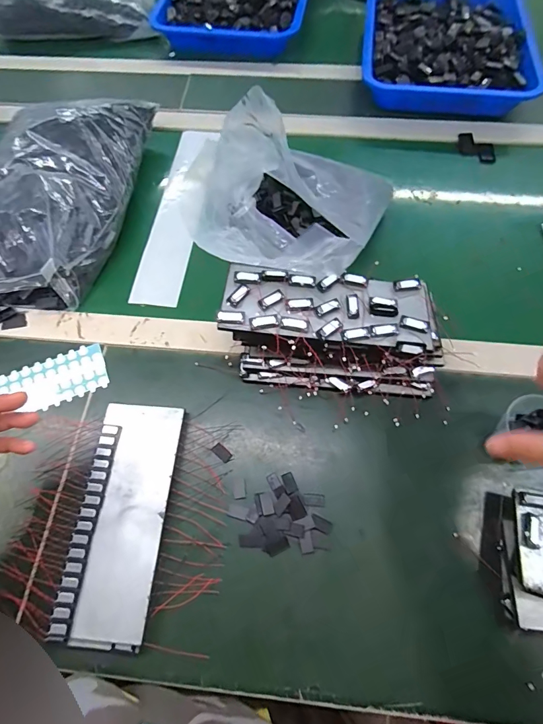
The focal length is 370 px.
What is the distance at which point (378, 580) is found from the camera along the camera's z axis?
13.36 inches

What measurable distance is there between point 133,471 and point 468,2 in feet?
3.018

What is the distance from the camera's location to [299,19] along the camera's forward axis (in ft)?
2.102

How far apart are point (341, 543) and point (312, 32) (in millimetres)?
952

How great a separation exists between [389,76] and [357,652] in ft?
2.424

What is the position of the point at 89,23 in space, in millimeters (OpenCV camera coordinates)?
(-327, -608, 667)

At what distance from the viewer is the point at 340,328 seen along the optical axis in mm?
348

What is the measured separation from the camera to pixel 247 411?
0.398m

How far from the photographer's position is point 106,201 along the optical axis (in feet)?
1.532

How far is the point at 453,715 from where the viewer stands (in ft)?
0.950

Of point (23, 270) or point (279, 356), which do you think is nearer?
point (279, 356)

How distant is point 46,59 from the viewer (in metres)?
0.660

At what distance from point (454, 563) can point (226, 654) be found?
215mm

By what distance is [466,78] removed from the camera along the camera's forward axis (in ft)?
1.829

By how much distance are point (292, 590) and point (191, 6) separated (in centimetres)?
90.5

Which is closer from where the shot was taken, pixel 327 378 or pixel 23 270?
pixel 327 378

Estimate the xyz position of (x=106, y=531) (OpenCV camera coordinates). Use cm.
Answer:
(-15.0, 15.4, 33.9)

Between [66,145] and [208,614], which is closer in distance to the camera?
[208,614]

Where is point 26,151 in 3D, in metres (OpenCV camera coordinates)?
(-0.299, -0.257, 0.453)

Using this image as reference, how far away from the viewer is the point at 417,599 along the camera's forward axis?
1.094ft

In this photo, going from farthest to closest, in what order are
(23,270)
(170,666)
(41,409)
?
(23,270) → (41,409) → (170,666)

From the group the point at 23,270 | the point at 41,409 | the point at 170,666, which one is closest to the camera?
the point at 170,666

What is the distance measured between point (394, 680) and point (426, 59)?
792mm
